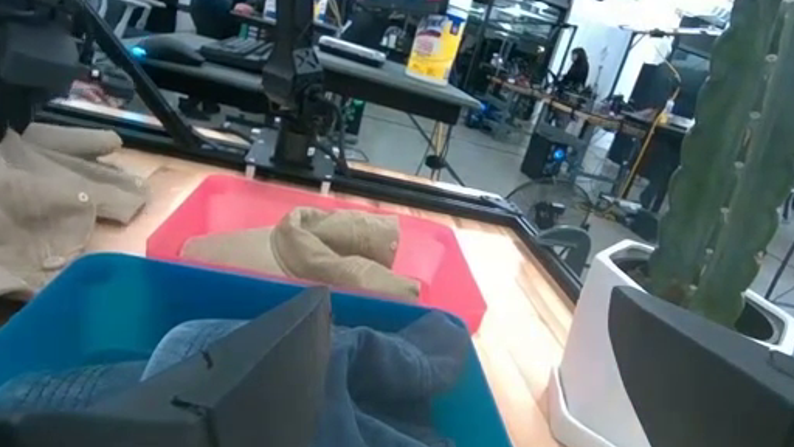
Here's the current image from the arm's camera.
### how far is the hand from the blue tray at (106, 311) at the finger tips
31.2 centimetres

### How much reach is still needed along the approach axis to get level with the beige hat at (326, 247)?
26.9 centimetres

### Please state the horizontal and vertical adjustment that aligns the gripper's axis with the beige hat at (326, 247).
left: 9.3 centimetres, down: 10.4 centimetres

